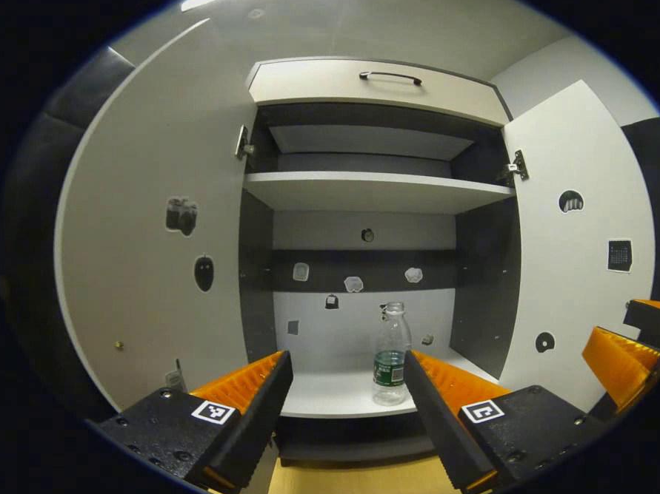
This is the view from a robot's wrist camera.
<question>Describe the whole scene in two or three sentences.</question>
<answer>A cabinet stands with both of its doors open, showing shelves inside and a closed drawer at the top. A clear bottle with a green label stands on the lower shelf, and small stickers are scattered over the doors and the back panel. Black and orange gripper fingers reach in from the bottom of the view.</answer>
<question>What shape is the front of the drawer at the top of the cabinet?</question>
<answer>It is a long, wide rectangle, slightly curved by the lens.</answer>
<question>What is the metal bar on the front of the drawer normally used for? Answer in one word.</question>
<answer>Pulling</answer>
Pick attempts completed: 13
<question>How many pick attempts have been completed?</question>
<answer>13 pick attempts have been completed.</answer>
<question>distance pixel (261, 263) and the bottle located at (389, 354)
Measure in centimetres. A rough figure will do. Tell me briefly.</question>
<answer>Somewhere around 32 cm.</answer>
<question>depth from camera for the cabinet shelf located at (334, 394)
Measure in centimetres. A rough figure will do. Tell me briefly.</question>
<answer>Looks like 37 cm.</answer>
